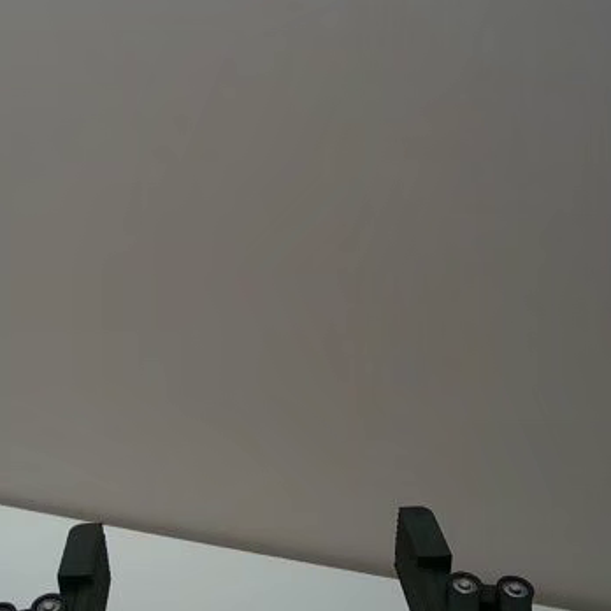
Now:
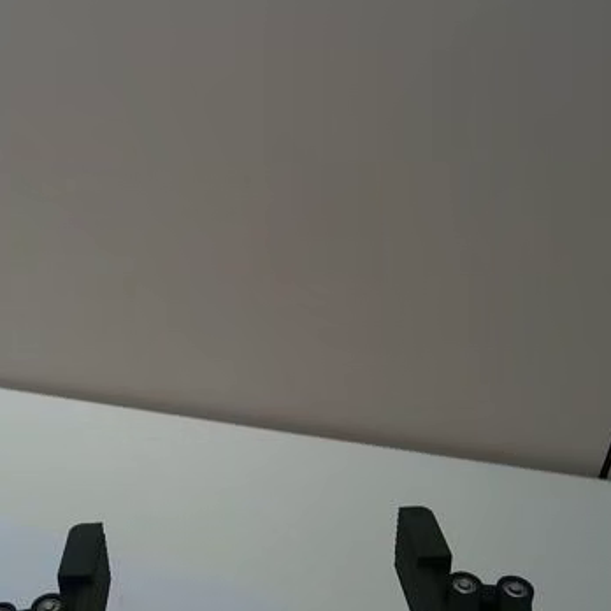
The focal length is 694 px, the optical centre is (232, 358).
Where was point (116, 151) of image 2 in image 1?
[217, 307]
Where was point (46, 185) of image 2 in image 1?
[147, 334]
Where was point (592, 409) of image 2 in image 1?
out of view
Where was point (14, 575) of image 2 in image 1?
out of view
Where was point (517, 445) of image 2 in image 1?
[605, 595]
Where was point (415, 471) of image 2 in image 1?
out of view
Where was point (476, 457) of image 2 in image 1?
[563, 606]
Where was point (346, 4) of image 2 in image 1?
[445, 189]
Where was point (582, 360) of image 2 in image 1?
out of view
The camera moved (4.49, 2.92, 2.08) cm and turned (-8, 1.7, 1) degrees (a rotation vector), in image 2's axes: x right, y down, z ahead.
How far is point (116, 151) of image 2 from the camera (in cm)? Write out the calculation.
Match in image 1: (217, 307)
Lens distortion: small
With the camera's turn undone = (217, 307) rotated by (8, -1.7, -1) degrees = (194, 208)
Disparity in x = 194 - 116 = 78 px
Pixels from centre = 194 - 232 = -38 px
Depth = (focal length · move right - pixels from centre · move ahead) / disparity = (694 · 4.49 - (-38) · 2.08) / 78 = (3116.06 - (-79.04)) / 78 = 3195.1 / 78 = 41.0 cm
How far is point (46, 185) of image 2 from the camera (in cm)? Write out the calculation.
Match in image 1: (147, 334)
Lens distortion: small
With the camera's turn undone = (147, 334) rotated by (8, -1.7, -1) degrees = (123, 237)
Disparity in x = 123 - 46 = 77 px
Pixels from centre = 123 - 232 = -109 px
Depth = (focal length · move right - pixels from centre · move ahead) / disparity = (694 · 4.49 - (-109) · 2.08) / 77 = (3116.06 - (-226.72)) / 77 = 3342.78 / 77 = 43.4 cm
